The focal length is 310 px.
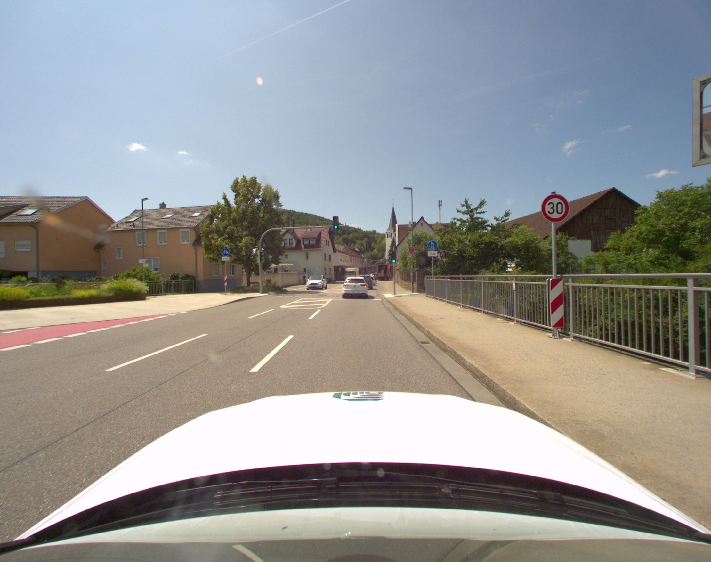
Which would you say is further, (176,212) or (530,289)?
(176,212)

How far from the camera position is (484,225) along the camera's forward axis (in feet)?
81.0

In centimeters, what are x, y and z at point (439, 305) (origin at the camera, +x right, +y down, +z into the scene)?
(369, 108, 1372)

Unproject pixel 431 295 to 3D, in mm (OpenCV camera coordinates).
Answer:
(4509, 853, 18525)

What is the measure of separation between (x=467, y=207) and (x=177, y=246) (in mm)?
28245

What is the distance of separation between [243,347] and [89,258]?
3693cm

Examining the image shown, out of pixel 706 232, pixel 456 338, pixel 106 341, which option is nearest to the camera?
pixel 456 338

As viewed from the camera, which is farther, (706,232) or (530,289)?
(706,232)

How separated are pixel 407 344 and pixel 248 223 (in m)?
23.3

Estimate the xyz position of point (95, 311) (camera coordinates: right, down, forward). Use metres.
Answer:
(-10.69, 1.22, 12.74)

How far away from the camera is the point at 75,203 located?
31235 millimetres

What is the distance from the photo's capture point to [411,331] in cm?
857

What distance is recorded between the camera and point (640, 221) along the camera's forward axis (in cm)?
2119

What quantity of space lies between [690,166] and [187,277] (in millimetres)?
33703

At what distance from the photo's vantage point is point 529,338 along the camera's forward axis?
6499 millimetres

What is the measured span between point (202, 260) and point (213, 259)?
11.0 ft

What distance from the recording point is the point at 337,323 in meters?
9.84

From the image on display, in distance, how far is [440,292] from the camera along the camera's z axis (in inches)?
644

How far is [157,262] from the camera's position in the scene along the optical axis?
32.5 metres

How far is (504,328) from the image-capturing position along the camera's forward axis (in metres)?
7.78

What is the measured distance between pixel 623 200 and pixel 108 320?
42.7 metres

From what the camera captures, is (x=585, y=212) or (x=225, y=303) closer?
(x=225, y=303)

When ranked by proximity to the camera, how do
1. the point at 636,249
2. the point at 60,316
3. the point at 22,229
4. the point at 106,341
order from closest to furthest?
the point at 106,341, the point at 60,316, the point at 636,249, the point at 22,229
